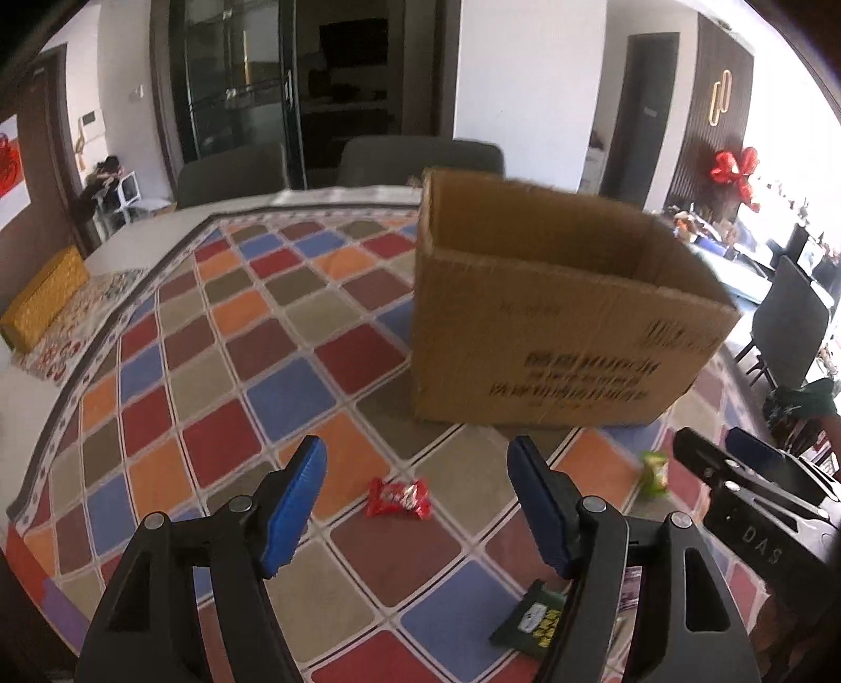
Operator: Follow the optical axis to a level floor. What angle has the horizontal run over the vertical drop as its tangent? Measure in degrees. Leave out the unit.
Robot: 45
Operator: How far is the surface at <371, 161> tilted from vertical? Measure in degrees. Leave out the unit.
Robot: 25
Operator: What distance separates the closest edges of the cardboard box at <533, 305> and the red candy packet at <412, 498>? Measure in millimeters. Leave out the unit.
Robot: 49
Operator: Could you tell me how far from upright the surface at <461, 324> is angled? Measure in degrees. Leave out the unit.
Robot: 2
